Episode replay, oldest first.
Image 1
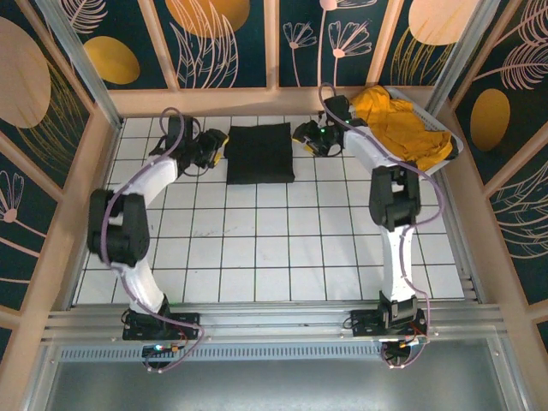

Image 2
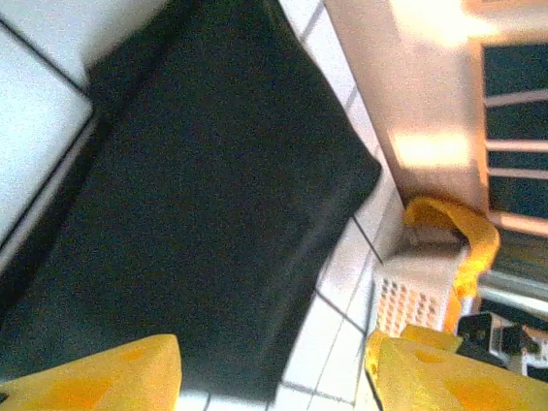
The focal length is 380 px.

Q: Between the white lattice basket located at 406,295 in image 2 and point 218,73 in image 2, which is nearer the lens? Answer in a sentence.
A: Point 218,73 in image 2 is closer to the camera.
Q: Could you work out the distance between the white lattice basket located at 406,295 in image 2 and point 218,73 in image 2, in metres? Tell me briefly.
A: Straight line: 0.395 metres.
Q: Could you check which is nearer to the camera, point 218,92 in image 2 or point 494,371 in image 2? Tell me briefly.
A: Point 494,371 in image 2, it seems.
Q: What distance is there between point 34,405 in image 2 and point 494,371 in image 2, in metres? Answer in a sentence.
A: It's about 0.082 metres.
